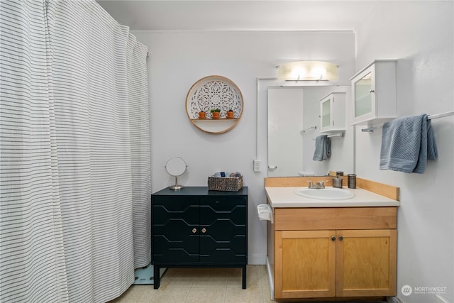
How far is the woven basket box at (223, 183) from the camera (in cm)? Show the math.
Edges: (207, 184), (243, 184)
Real size: about 34.6 cm
Apparent size = 243 - 207 = 36 px
Focal length: about 220 px
Depth = focal length * real size / apparent size = 220 * 34.6 / 36 = 211.4 cm
